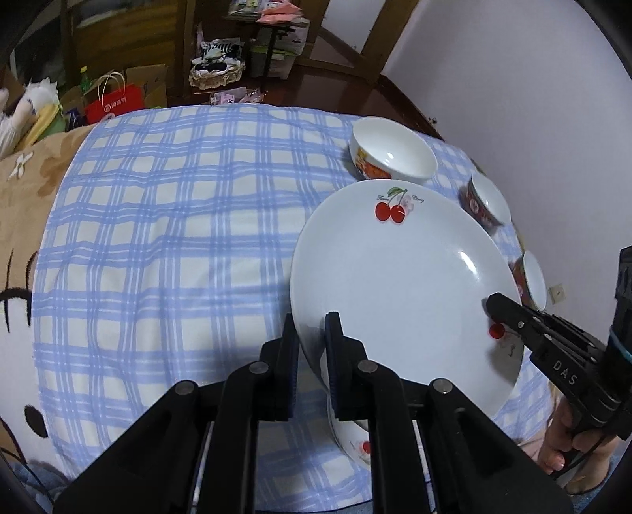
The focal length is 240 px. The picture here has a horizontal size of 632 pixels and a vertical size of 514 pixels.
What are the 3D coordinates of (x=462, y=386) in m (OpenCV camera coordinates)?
(0.109, 0.094, 0.134)

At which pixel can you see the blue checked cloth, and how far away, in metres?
(166, 222), 0.231 metres

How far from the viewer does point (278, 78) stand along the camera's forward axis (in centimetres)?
125.7

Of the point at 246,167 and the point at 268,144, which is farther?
the point at 268,144

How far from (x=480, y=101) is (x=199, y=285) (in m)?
1.616

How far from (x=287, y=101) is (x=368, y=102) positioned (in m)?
0.677

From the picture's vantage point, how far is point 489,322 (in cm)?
15.7

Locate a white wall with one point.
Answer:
[533, 99]

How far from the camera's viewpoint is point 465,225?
0.184m

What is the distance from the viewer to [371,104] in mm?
1477

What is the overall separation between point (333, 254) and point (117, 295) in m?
0.208

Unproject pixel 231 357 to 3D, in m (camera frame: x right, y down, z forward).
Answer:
(-0.073, 0.089, 0.196)

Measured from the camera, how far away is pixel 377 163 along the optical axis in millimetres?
281

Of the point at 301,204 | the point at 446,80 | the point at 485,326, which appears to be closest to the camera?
the point at 485,326

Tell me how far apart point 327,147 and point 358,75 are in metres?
1.940

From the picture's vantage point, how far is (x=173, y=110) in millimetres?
307

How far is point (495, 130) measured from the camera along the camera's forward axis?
924 millimetres

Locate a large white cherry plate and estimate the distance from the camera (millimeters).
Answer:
(399, 277), 170 millimeters

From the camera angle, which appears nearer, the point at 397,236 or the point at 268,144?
the point at 397,236

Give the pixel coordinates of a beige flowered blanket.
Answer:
(36, 186)

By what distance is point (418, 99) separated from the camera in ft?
4.657
